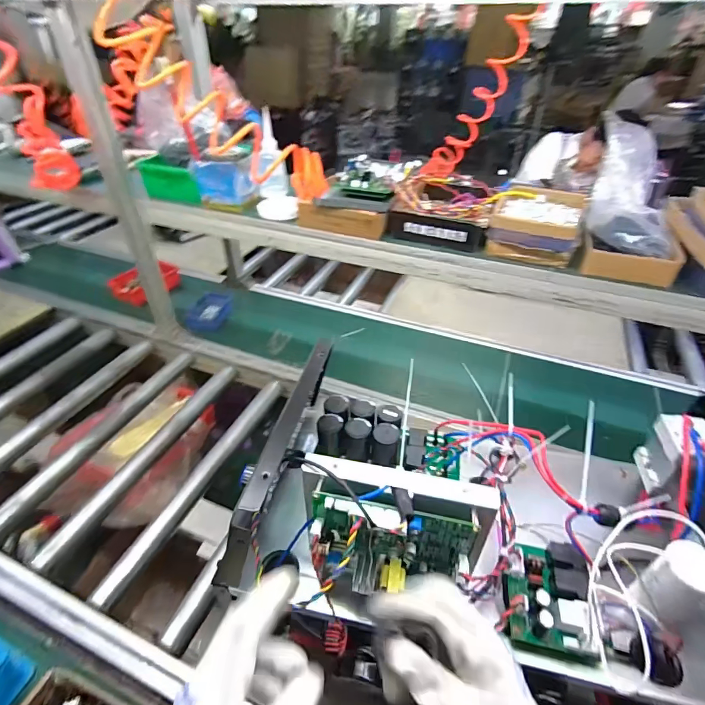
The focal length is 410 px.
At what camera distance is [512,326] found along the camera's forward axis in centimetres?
119.9

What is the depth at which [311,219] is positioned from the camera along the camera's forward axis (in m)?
0.823

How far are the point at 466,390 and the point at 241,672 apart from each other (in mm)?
1039

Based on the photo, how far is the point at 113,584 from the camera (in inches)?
28.18

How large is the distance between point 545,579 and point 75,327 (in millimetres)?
1483

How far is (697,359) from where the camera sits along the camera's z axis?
1177 mm

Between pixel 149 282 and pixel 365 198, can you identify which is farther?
pixel 149 282

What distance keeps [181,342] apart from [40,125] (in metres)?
0.589

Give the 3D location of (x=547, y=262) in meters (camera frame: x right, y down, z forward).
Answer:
(0.334, -0.154, 0.710)

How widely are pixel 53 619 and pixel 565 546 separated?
762mm

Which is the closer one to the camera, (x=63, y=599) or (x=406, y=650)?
(x=406, y=650)

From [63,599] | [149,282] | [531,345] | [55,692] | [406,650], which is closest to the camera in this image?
[406,650]

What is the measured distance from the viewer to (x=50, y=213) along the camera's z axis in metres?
1.951

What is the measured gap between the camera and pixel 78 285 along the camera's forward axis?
1.724 metres

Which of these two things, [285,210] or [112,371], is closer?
[285,210]

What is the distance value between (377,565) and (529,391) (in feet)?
2.730

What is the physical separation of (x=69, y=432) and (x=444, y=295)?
3.971 ft

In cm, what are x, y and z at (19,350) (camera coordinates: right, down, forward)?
(-99.7, -0.6, 123.4)

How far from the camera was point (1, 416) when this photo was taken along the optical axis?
1073 millimetres

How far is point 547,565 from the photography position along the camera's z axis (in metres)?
0.423

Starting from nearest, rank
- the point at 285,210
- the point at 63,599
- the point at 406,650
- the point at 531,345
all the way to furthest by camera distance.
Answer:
the point at 406,650, the point at 63,599, the point at 285,210, the point at 531,345

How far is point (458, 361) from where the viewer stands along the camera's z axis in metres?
1.208

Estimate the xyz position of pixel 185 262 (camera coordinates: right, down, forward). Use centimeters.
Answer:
(-58.9, -31.8, 146.0)
